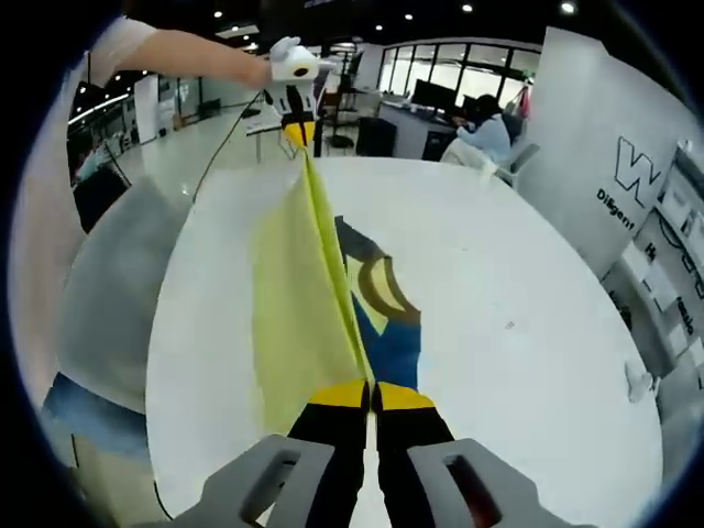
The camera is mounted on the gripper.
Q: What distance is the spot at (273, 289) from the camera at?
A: Depth: 0.302 meters.
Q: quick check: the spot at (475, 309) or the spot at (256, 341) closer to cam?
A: That's the spot at (256, 341).
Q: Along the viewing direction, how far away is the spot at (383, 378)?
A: Approximately 0.262 meters.
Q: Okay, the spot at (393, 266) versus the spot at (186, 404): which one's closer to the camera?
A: It's the spot at (186, 404).
